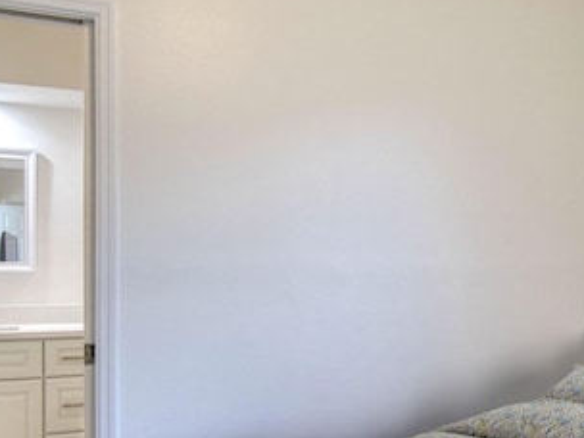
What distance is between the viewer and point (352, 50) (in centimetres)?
287

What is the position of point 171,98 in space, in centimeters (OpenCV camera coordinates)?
(-44, -43, 250)

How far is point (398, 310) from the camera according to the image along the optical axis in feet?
9.47

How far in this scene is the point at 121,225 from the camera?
7.75 feet

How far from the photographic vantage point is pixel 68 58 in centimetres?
395

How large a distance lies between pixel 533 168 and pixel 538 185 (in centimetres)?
8

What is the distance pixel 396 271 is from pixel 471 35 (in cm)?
112

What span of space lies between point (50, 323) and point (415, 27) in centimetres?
274

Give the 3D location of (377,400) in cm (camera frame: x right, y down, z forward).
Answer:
(35, 76, 282)

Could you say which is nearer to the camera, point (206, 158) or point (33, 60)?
point (206, 158)

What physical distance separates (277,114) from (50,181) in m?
2.14

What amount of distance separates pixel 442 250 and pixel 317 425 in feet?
3.08

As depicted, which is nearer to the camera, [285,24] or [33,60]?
[285,24]

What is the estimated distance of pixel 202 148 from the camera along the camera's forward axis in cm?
253

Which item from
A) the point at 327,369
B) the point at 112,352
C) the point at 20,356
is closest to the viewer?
the point at 112,352

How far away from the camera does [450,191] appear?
305 cm

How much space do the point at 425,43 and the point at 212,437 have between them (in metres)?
1.87

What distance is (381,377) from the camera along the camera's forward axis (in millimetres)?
2833

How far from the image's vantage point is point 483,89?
3172 mm

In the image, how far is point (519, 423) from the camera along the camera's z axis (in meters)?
2.23

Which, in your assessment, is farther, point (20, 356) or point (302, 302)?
point (20, 356)

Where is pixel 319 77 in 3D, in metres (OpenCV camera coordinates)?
(0.10, -0.56, 2.79)

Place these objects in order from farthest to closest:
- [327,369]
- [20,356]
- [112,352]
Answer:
[20,356] > [327,369] > [112,352]
